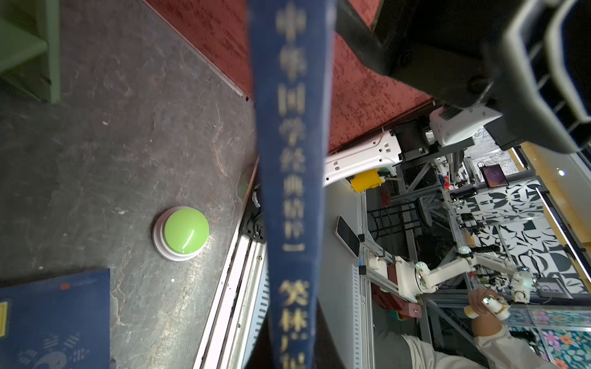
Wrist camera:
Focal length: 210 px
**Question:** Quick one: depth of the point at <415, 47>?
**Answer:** It's about 0.116 m away.

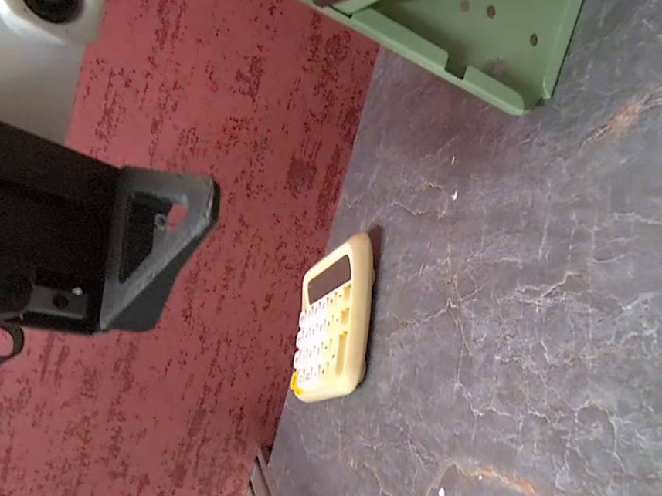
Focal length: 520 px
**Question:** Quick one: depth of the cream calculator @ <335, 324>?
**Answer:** It's about 0.447 m away.

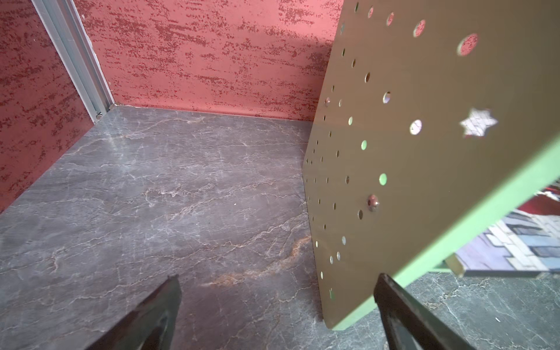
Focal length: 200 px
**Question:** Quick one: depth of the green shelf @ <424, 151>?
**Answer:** It's about 0.081 m away.

